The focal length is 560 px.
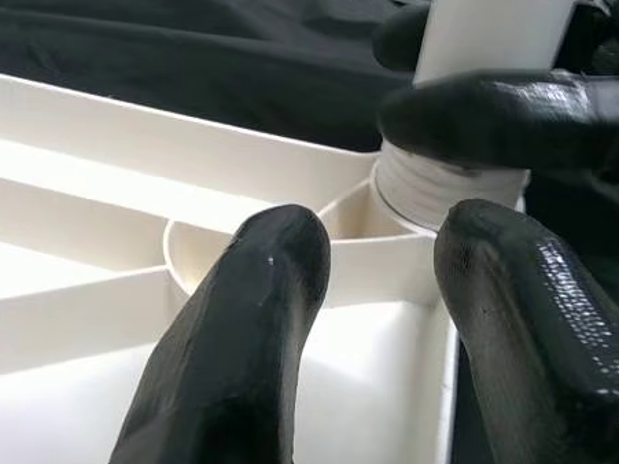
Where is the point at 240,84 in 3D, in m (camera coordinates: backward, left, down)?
(-0.266, 0.033, -0.071)

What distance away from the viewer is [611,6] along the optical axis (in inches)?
6.66

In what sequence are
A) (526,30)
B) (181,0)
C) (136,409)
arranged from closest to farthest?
1. (136,409)
2. (526,30)
3. (181,0)

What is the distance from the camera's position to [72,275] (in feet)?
0.656

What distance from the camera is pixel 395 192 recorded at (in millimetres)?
183

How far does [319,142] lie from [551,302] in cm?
21.2

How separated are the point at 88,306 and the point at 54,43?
0.180 meters

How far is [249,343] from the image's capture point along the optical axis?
6.2cm

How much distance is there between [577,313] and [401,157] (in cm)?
11.0

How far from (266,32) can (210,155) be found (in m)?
0.152

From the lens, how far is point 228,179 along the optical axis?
8.89 inches

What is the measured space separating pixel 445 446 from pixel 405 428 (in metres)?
0.017

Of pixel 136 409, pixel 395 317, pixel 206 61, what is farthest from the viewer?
pixel 206 61

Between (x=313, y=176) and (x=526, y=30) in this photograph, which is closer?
(x=526, y=30)

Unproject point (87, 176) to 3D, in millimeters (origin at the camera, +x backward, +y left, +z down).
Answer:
(-229, 91, -23)

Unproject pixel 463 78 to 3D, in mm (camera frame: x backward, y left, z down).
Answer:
(-146, -41, -41)

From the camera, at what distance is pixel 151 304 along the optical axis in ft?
0.578

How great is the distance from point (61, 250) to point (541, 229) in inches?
6.94

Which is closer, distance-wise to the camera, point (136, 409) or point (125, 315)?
point (136, 409)

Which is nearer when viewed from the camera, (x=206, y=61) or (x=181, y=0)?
(x=206, y=61)

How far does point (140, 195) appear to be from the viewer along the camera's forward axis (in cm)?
22.4

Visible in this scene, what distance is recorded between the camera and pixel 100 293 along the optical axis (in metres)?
0.161

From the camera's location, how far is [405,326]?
0.188 m
